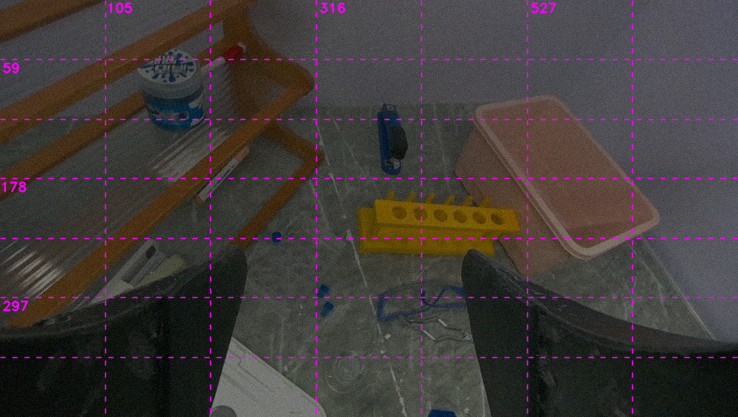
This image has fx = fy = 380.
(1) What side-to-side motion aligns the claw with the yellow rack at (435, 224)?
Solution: That's 10.0 centimeters to the right.
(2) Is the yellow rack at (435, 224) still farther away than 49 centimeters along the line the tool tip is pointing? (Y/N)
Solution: N.
